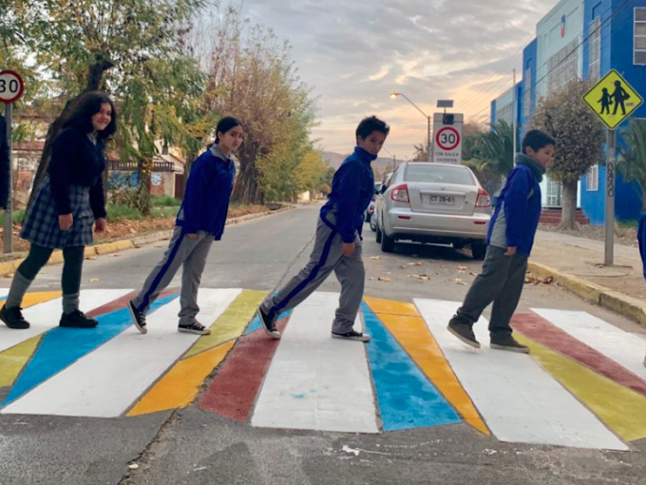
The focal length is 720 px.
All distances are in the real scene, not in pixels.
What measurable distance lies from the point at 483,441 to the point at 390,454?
497 mm

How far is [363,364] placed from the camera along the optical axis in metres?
4.72

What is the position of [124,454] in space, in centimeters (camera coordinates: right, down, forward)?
(-83, 89, 301)

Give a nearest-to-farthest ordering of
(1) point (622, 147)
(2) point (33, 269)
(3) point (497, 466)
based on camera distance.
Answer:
(3) point (497, 466) → (2) point (33, 269) → (1) point (622, 147)

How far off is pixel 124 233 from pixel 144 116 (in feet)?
8.95

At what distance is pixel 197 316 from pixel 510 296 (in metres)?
2.61

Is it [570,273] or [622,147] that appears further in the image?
[622,147]

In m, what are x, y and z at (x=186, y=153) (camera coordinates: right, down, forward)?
(-3.58, -2.33, 18.85)

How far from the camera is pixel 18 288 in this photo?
212 inches

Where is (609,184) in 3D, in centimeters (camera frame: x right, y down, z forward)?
(432, -87, 1117)

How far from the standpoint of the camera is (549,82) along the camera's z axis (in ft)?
134

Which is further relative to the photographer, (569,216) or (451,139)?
(569,216)

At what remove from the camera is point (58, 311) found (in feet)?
20.5

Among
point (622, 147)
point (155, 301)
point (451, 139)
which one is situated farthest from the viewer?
point (622, 147)

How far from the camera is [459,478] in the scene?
9.70ft

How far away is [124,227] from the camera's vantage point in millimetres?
17179

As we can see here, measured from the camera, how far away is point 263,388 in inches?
160

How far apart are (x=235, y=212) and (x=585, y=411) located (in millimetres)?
28381

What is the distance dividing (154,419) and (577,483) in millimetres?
1900

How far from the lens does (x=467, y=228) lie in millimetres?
11724

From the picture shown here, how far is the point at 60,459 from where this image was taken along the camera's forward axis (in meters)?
2.92

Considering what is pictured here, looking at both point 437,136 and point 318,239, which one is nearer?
point 318,239

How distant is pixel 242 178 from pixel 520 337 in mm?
35577
